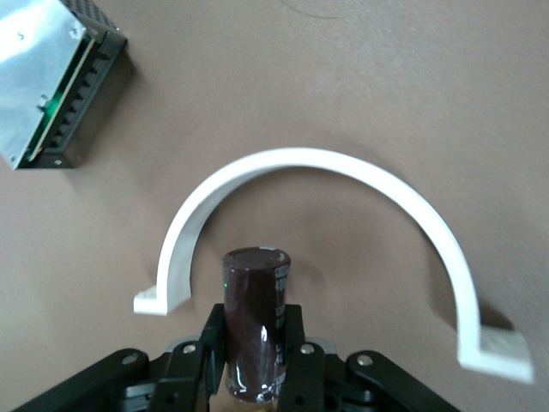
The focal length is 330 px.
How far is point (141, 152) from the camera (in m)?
0.208
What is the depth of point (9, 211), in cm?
26.1
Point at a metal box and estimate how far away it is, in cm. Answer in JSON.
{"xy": [43, 77], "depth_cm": 17.8}
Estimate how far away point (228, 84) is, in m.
0.181
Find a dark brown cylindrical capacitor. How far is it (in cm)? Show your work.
Location: (255, 318)
Endpoints: (226, 324), (283, 324)
Size in the image = 283 − 226 = 57 px
Real size ≈ 2.4 cm
Depth = focal length × real size ÷ size in the image = 330 × 2.4 ÷ 57 = 13.9 cm
